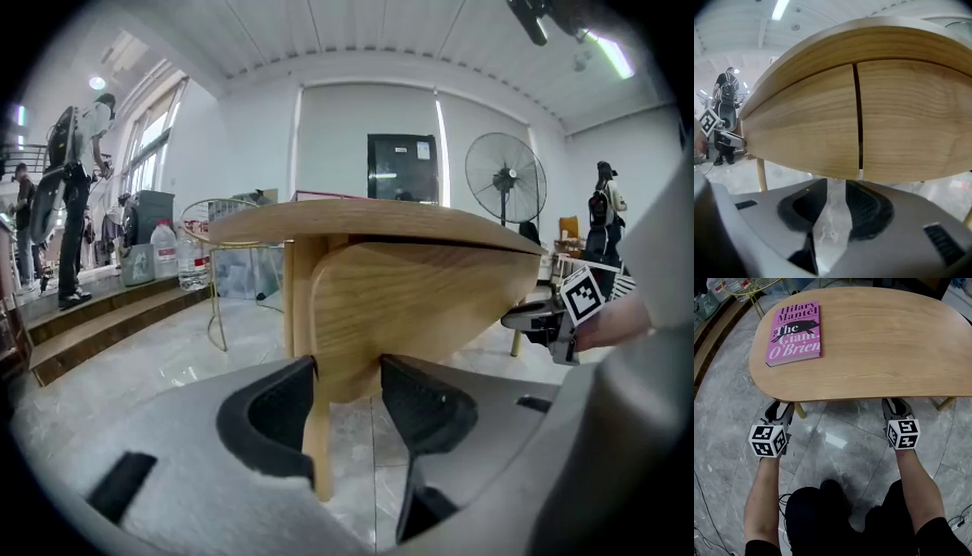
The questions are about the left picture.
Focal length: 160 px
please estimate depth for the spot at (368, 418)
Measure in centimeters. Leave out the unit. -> 34.9
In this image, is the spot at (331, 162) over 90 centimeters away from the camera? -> Yes.
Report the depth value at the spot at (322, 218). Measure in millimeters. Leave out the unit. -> 67
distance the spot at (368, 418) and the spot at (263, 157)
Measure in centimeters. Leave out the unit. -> 227.0
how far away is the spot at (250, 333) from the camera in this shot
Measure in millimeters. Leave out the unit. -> 738
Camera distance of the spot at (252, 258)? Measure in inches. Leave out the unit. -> 44.6
